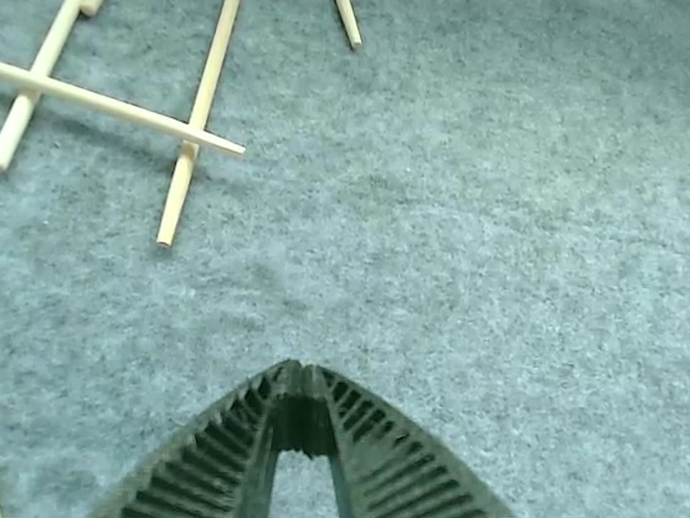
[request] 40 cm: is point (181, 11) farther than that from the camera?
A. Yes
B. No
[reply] B. No
